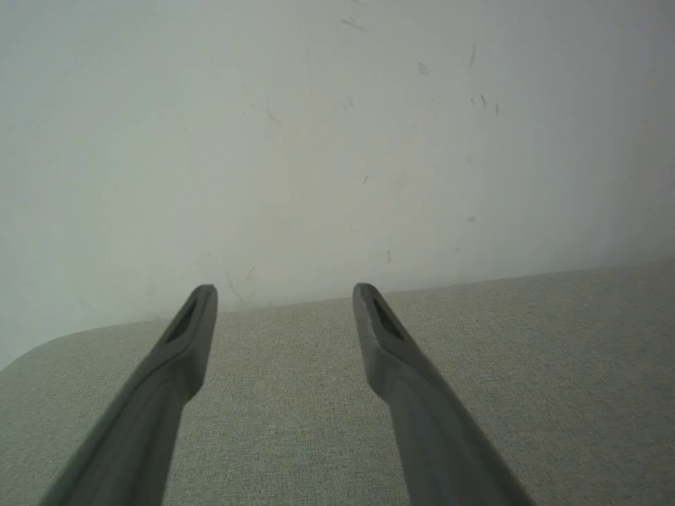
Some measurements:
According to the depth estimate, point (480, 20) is 15.4 inches from the camera.
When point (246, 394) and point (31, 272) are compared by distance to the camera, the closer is point (246, 394).
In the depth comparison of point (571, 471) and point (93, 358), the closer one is point (571, 471).
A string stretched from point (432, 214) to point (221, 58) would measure 13.0 inches.
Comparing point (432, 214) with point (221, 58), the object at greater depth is point (432, 214).
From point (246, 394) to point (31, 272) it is 16.7 inches.
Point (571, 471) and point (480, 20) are 16.8 inches apart.
